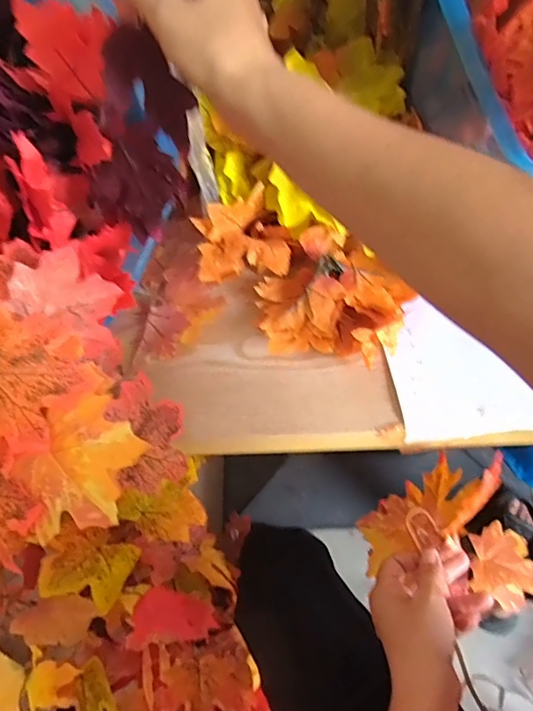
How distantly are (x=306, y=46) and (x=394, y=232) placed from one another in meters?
0.374

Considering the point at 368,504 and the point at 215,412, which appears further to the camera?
the point at 368,504

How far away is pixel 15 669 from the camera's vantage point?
0.537 m

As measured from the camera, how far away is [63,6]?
16.20 inches

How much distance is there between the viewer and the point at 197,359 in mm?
471

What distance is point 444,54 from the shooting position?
15.98 inches

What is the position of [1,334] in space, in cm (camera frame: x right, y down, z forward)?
(-17.4, -1.4, 32.6)

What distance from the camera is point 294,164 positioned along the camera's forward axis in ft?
0.918

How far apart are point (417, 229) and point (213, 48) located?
0.151 m

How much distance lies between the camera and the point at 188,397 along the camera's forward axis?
0.456 metres

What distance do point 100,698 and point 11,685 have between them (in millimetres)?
94

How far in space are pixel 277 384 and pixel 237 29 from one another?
0.279 m

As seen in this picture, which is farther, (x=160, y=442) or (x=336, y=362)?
(x=336, y=362)

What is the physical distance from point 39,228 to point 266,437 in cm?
25.9

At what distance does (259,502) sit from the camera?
114.4 cm

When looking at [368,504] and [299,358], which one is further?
[368,504]

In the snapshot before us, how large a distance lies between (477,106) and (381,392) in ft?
0.813

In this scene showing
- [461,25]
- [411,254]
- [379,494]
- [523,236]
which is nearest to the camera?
[523,236]

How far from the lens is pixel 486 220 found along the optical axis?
0.758 ft

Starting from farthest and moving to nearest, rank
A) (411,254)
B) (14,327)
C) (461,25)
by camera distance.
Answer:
1. (461,25)
2. (14,327)
3. (411,254)

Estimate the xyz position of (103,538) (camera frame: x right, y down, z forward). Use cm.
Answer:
(-13.4, 15.1, 40.8)

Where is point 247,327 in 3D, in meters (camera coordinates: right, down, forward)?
(-0.019, -0.027, 0.490)

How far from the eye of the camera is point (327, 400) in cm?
45.1
